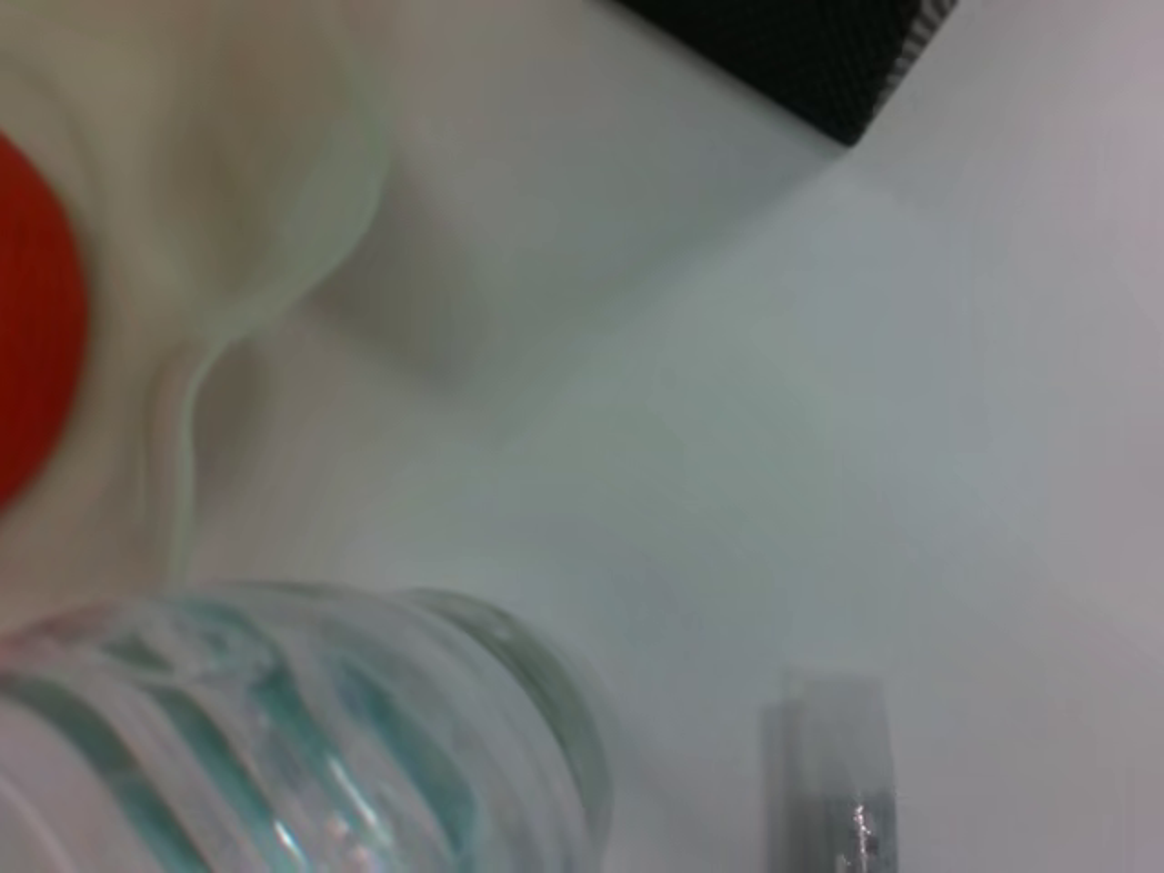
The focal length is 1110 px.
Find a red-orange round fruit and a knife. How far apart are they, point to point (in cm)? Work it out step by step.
Red-orange round fruit: at (31, 339), depth: about 19.3 cm
Knife: at (828, 775), depth: about 19.3 cm
Difference in the image plane: about 15.7 cm
Depth difference = 19.3 - 19.3 = 0.0 cm
Distance = sqrt(difference in the image plane^2 + depth difference^2) = sqrt(15.7^2 + 0.0^2) = 15.7 cm
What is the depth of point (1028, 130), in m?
0.207
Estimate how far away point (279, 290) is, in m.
0.209
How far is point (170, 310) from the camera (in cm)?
20.9
